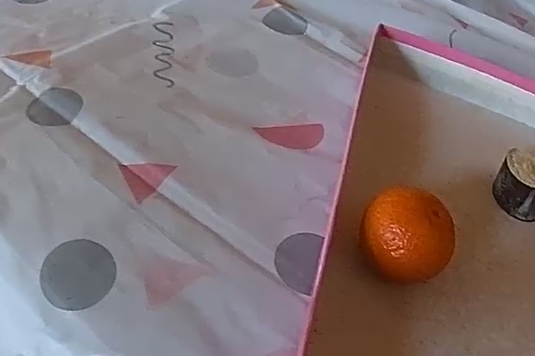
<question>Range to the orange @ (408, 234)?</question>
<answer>Roughly 7.5 inches</answer>
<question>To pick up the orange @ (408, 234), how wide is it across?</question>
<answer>Roughly 1.5 inches</answer>
